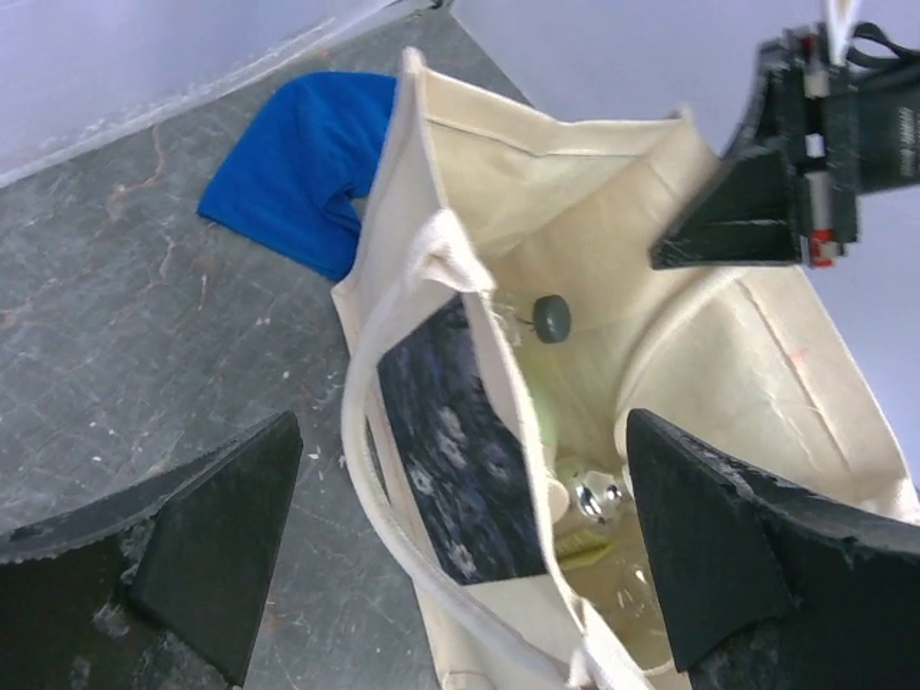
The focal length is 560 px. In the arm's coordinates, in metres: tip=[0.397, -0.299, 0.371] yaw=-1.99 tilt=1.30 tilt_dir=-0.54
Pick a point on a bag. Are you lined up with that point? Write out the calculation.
Bag: at (575, 187)
Going straight down, the gripper lands at: (297, 526)
Offset right in the image ~ 0.122 m
Offset up in the image ~ 0.189 m
Image right, in the arm's axes = (cos(yaw), sin(yaw)) = (cos(-1.99), sin(-1.99)) = (-0.407, -0.913)
Image up, in the arm's axes = (-sin(yaw), cos(yaw)) = (0.913, -0.407)
Move = offset right * image right + offset up * image up = 0.122 * (-0.407, -0.913) + 0.189 * (0.913, -0.407) = (0.123, -0.188) m
Target = tip + move = (0.397, -0.299) + (0.123, -0.188) = (0.520, -0.487) m
Length of the move = sqrt(0.123**2 + (-0.188)**2) = 0.225 m
Lined up (within 0.02 m)? 0.225 >= 0.02, so no
